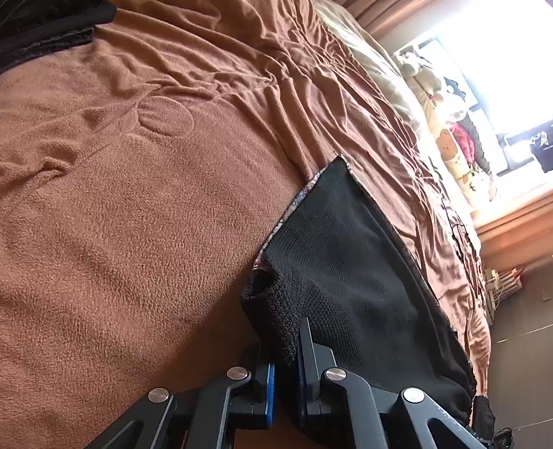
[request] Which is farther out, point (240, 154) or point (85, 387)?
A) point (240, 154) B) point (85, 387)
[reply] A
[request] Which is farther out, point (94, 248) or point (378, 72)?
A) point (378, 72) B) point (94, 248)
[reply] A
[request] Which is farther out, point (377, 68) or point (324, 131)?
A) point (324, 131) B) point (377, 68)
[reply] B
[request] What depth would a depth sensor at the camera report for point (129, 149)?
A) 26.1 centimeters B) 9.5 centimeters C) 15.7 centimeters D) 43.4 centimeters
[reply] C
